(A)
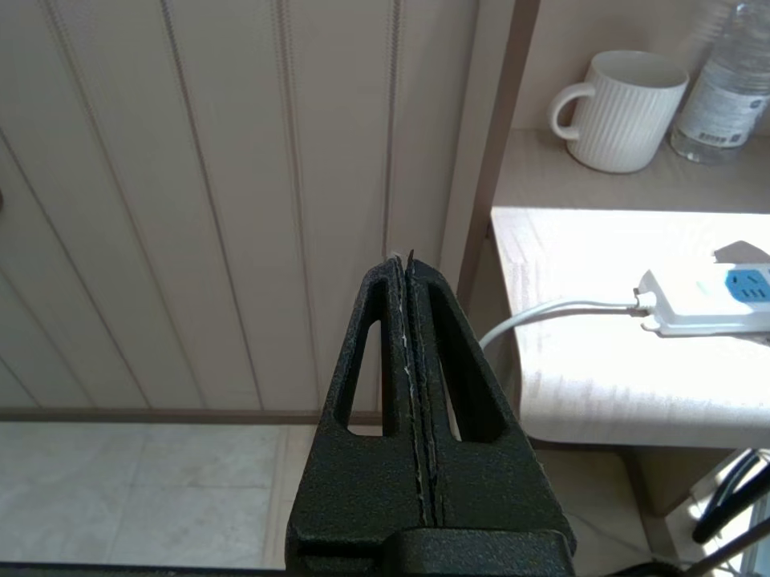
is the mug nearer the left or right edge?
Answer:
right
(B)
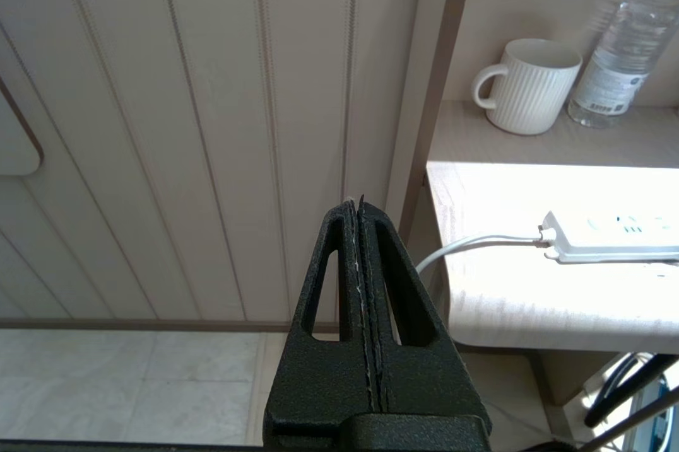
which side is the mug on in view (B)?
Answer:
right
